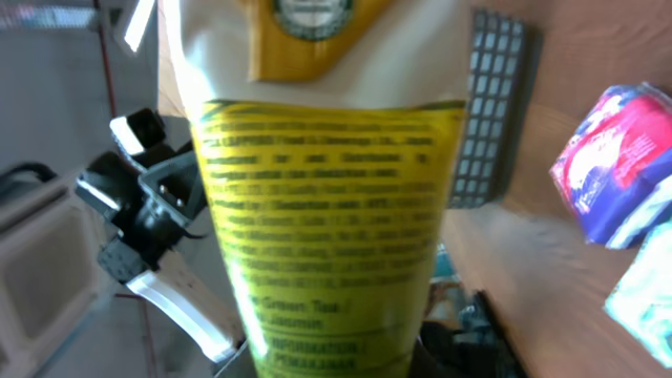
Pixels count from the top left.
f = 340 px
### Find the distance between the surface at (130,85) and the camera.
around 3.127 meters

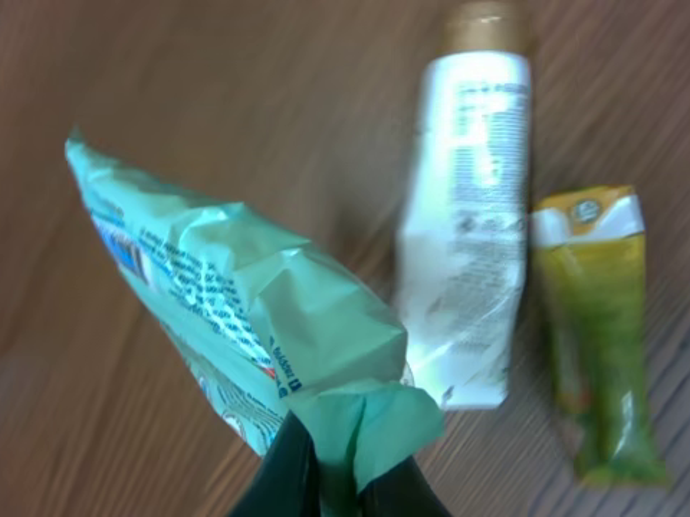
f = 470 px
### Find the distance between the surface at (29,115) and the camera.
around 0.379 meters

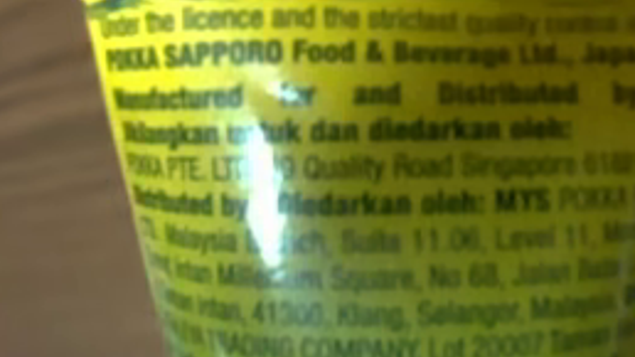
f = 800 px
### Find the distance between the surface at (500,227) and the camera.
around 0.054 meters

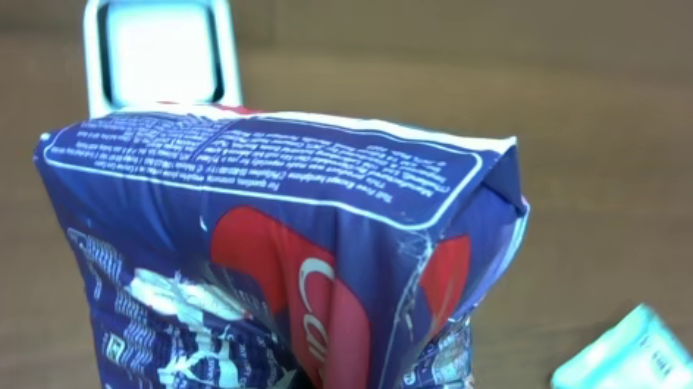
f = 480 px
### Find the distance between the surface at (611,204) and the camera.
around 0.386 meters

